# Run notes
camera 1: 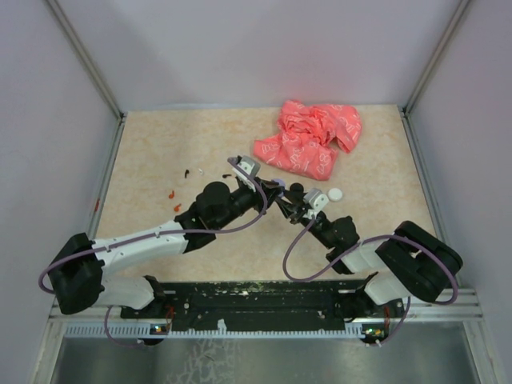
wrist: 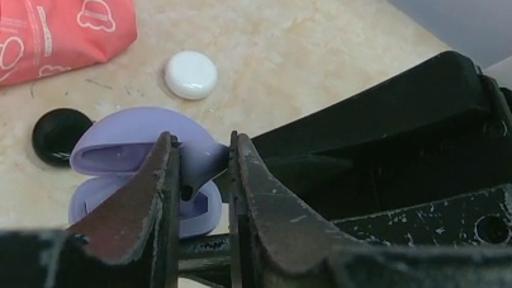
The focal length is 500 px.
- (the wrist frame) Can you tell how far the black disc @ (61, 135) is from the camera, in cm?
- 37.6 centimetres
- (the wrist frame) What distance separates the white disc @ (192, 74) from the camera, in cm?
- 44.6 centimetres
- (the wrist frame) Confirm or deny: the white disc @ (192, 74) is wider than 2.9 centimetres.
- yes
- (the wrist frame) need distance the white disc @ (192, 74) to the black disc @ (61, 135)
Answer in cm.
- 12.9 centimetres
